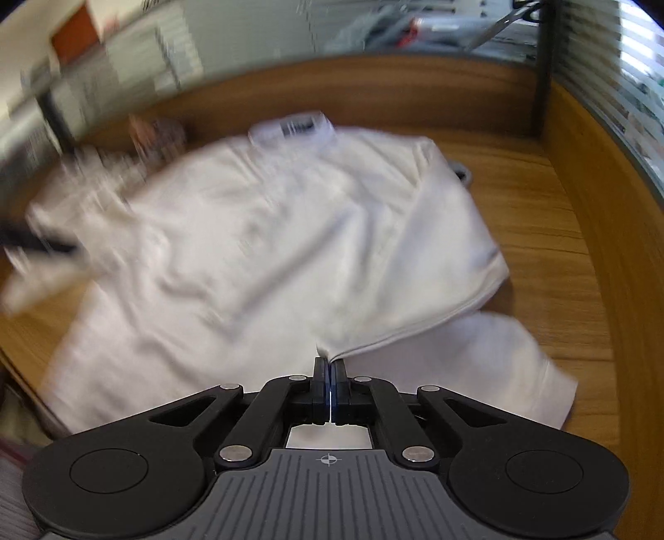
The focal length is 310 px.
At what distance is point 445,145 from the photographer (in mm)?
426

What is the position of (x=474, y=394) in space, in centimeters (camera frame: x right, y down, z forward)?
(11.0, 8.2, 21.1)

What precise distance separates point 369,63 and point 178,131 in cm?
42.6

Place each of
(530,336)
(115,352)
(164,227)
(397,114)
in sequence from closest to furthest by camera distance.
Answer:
(530,336) → (115,352) → (164,227) → (397,114)

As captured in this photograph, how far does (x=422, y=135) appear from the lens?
452mm

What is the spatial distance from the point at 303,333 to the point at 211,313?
0.104 meters

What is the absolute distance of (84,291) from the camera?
374mm

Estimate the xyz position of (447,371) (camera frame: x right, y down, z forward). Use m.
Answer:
(0.091, 0.065, 0.226)

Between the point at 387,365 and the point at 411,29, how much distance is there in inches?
19.43

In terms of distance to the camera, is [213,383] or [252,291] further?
[252,291]

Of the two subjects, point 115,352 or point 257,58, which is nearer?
point 115,352

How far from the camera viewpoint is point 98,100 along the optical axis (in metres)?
0.521

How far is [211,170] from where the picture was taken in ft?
1.569

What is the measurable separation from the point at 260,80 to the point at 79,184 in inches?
20.23

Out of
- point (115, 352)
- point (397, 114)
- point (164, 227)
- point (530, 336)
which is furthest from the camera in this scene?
point (397, 114)

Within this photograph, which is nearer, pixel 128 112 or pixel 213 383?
pixel 213 383

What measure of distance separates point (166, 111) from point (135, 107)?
0.330 ft

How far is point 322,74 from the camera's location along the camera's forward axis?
0.444 metres

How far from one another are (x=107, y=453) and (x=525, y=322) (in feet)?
0.992

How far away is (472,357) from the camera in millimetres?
227

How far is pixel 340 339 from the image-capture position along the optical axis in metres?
0.259

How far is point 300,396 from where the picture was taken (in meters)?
0.094

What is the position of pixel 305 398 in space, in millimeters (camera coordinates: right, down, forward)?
(-8, 34, 93)
